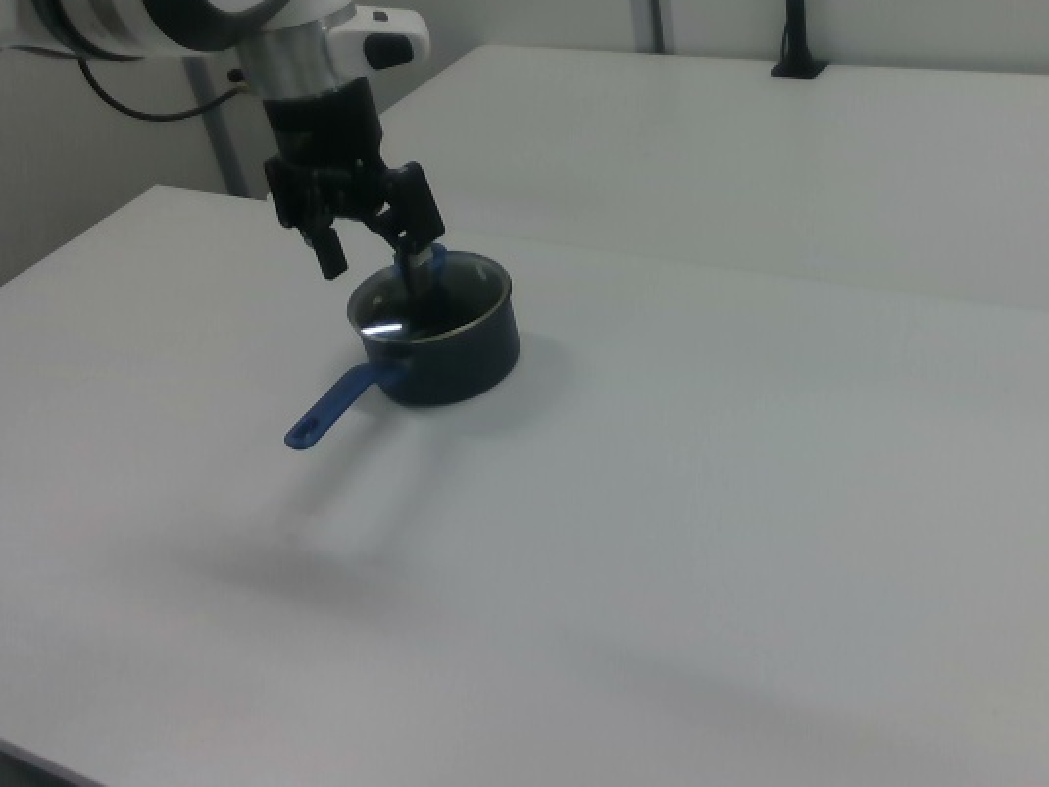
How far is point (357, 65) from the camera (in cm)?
81.8
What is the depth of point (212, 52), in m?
0.73
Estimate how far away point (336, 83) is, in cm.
81.6
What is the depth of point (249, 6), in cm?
72.3
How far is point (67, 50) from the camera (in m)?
0.76
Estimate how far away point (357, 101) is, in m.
0.84
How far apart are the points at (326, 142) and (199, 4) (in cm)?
15.6
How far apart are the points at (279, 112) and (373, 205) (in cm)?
9.4
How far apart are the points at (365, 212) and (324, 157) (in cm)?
5.2
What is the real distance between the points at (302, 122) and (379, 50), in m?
0.07
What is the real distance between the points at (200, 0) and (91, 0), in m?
0.07
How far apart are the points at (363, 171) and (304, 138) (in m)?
0.05
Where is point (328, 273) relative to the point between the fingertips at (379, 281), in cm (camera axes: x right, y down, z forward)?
-4.3, -0.7, 1.3
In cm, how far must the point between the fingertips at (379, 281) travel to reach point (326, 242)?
5.4
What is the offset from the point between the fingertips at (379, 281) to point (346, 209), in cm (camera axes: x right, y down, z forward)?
-1.5, -5.3, -4.5
